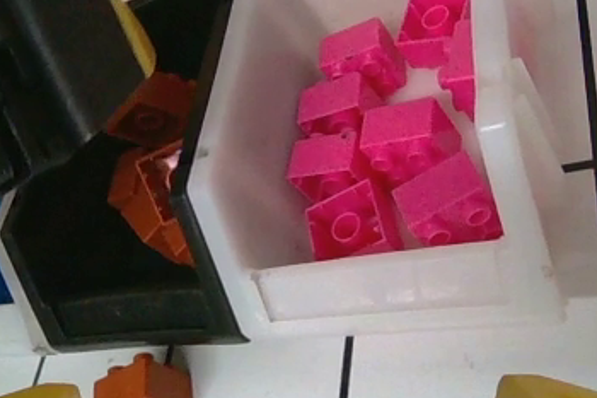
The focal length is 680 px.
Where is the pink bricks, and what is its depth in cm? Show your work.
Position in the image: (391, 154)
Opposite edges: (366, 157), (447, 114)
Size in pixels = √((447 − 366)² + (157 − 114)²) = 92 px
Actual size ≈ 3.7 cm
Depth = focal length × actual size / size in pixels = 680 × 3.7 / 92 = 27.3 cm
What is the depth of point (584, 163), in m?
0.255
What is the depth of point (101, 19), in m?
0.238
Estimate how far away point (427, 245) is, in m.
0.248
